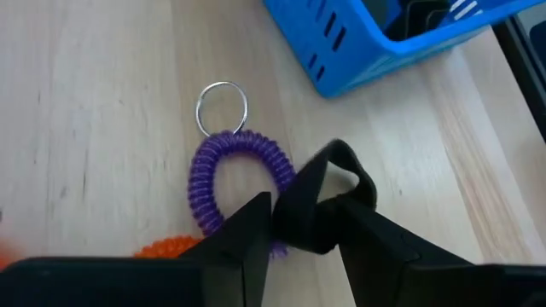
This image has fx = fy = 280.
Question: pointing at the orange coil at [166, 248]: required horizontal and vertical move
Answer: Left: 2.3 inches, down: 0.9 inches

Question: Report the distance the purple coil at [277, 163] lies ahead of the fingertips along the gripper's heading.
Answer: 1.3 inches

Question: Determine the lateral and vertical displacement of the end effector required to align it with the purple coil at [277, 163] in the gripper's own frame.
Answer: Left: 0.3 inches, up: 0.3 inches

